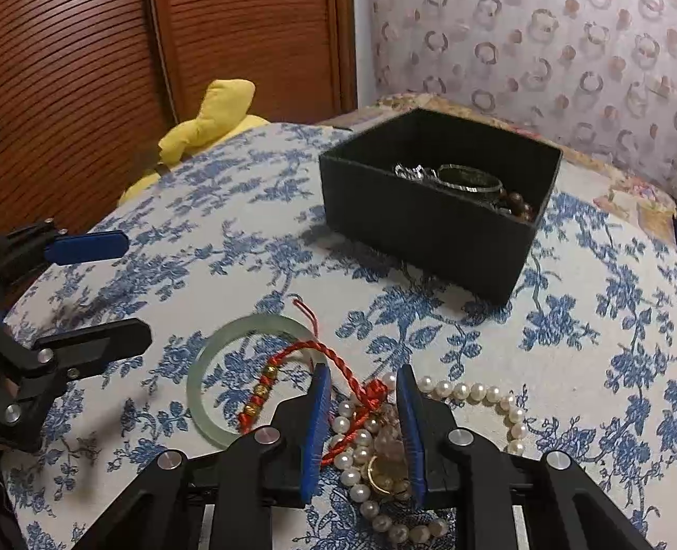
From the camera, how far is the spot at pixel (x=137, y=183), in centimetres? Approximately 50.9cm.
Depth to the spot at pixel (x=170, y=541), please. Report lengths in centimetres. Around 3.9cm.
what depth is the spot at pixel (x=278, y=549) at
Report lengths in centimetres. About 9.0cm.
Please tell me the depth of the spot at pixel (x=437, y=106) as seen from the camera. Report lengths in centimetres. 117.5cm from the camera.
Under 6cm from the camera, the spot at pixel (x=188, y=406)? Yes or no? no
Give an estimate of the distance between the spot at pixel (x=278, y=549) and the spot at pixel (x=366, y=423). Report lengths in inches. Around 2.6in, point to point.
